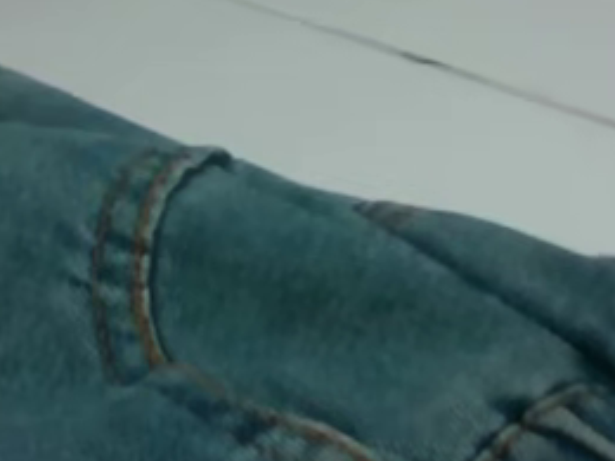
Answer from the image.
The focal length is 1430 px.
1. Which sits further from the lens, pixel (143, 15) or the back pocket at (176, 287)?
Pixel (143, 15) is deeper.
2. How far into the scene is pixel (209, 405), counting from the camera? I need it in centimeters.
Roughly 26 centimeters from the viewpoint.
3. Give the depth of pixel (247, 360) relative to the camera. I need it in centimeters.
It's roughly 27 centimeters from the lens.
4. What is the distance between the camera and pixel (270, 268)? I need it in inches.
About 11 inches.
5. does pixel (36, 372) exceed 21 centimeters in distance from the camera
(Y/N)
Y
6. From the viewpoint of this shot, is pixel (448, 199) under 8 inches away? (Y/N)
N
